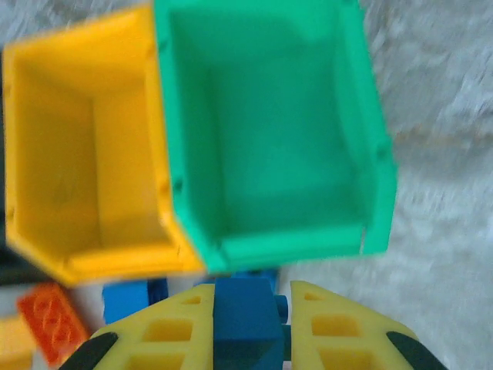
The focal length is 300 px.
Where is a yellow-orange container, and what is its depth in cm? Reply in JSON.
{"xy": [89, 216], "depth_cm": 25.9}
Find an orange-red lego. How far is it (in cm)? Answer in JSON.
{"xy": [58, 331], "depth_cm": 24.5}
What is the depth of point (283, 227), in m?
0.233
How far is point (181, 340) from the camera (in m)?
0.063
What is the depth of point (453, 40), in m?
0.222
